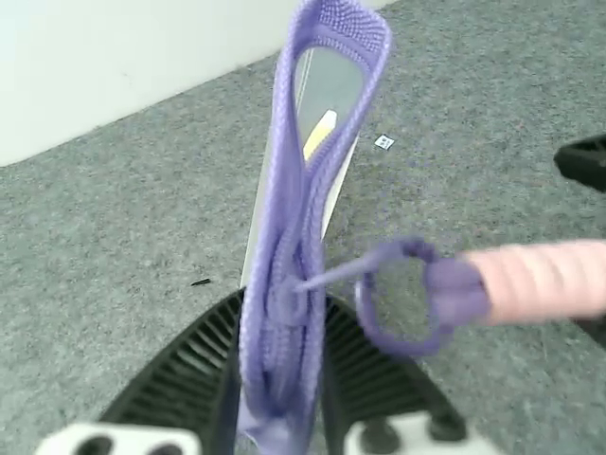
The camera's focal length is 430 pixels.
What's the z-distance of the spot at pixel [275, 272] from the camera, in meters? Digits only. 0.104
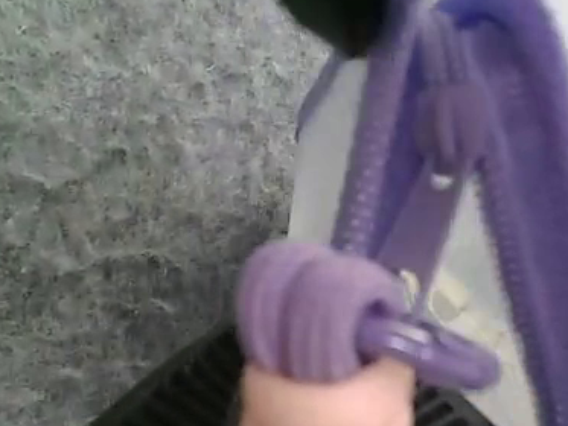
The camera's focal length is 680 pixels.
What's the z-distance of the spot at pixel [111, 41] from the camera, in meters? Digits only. 0.256
